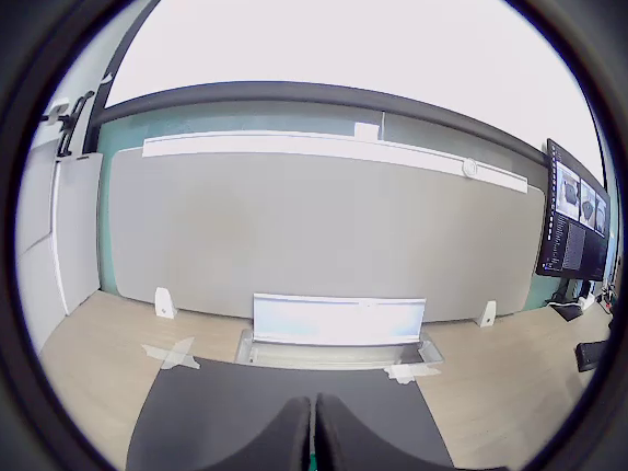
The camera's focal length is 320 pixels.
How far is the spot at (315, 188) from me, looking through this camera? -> 491mm.
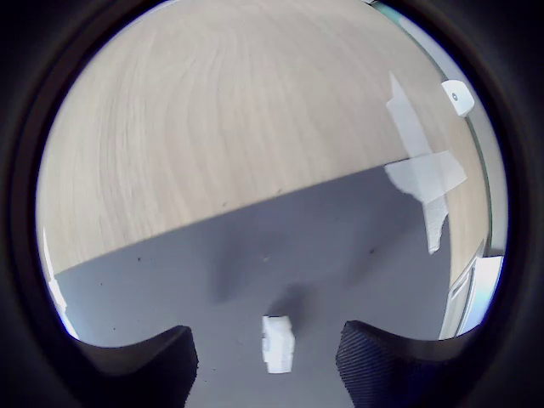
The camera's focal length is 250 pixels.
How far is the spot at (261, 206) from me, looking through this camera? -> 109mm.
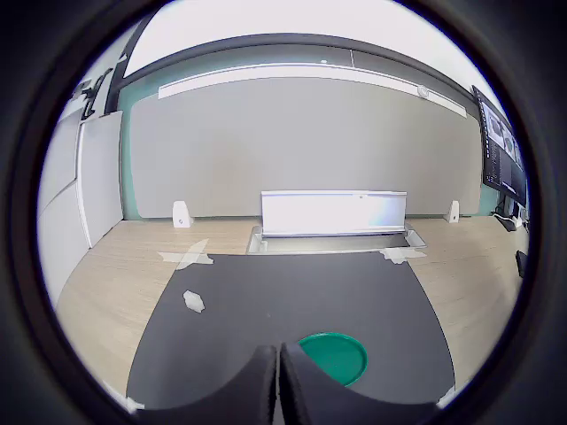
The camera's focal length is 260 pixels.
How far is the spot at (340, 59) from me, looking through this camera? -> 423mm.
